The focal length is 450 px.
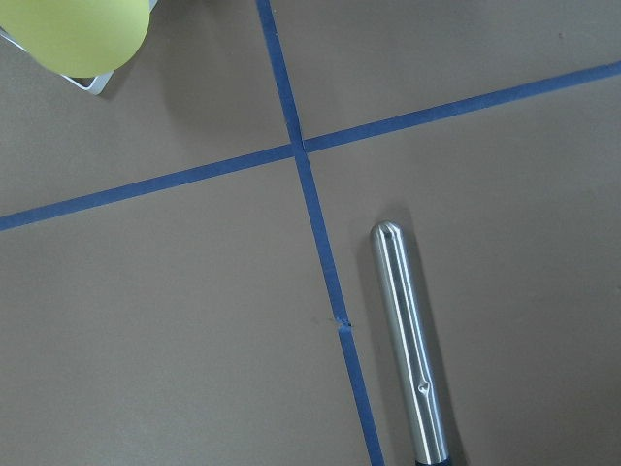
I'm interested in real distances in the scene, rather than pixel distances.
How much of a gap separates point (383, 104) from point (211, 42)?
0.443 ft

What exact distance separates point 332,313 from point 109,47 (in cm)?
22.5

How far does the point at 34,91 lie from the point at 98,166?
0.240 ft

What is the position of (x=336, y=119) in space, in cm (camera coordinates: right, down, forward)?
(1.9, -8.5, 33.3)

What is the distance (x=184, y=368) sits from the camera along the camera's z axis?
0.343m

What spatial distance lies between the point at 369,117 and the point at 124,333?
0.245 meters

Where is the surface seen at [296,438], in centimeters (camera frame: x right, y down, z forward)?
(-1.1, 15.4, 34.4)

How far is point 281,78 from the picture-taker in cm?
33.2

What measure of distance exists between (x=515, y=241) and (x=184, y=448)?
0.295 m

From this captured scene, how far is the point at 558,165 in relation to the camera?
33.3 centimetres

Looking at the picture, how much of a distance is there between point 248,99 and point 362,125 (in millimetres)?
86

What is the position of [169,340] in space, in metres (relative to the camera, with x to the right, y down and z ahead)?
(-0.107, 0.079, 0.342)

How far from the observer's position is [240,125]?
1.096 feet

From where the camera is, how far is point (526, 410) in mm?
341

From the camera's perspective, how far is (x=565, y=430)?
13.43 inches

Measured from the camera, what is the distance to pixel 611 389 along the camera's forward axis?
33.9cm

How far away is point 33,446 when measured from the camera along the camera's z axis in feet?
1.138

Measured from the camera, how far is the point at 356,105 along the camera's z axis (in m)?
0.333
